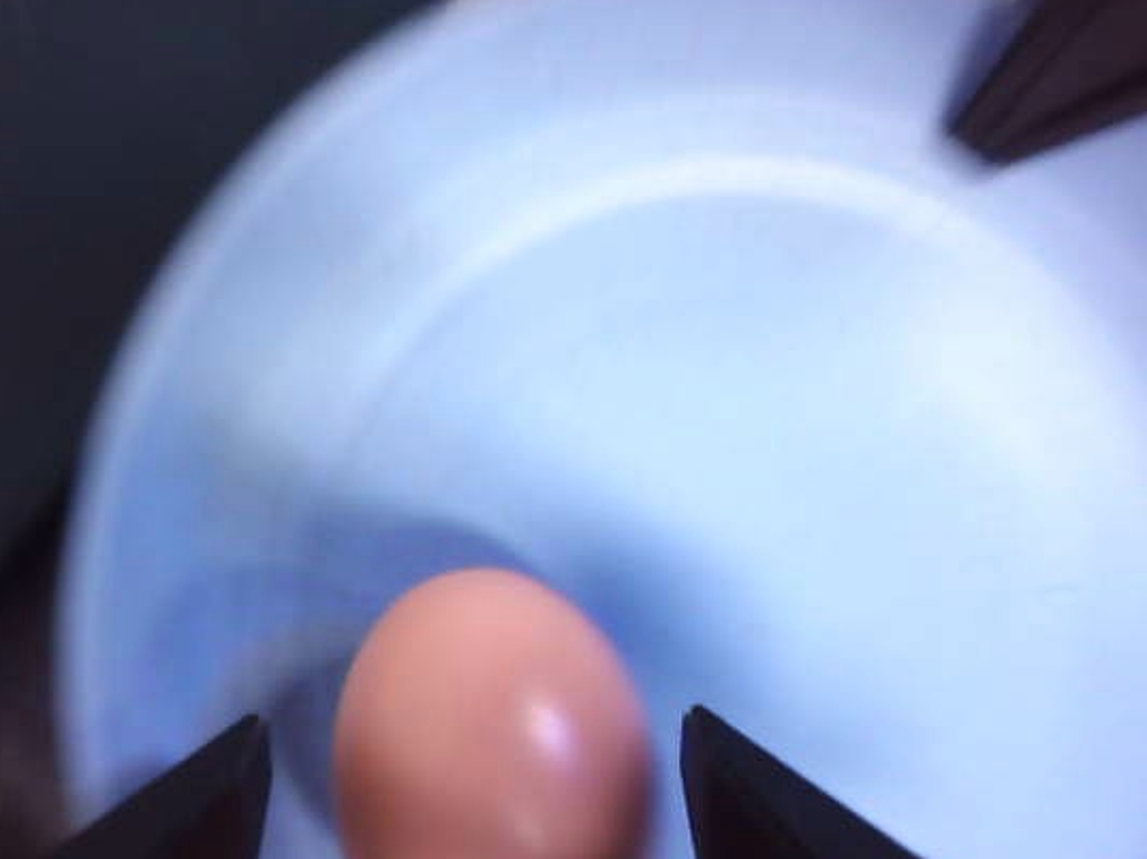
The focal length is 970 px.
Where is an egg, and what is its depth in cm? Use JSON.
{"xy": [490, 759], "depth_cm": 12.0}
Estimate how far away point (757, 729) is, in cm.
16.0
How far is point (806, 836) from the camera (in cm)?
9.1
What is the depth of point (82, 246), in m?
0.20
